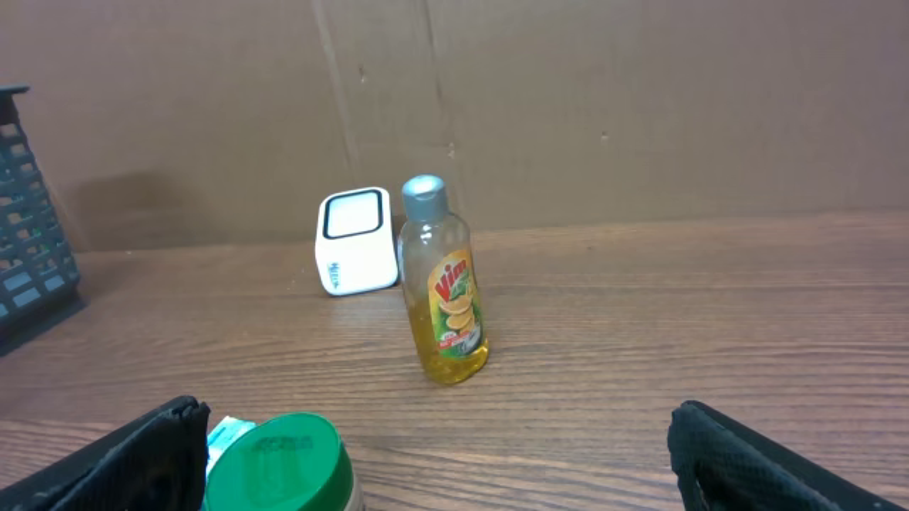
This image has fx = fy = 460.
A grasp on the yellow bottle requires a jaw opening of about 55 millimetres.
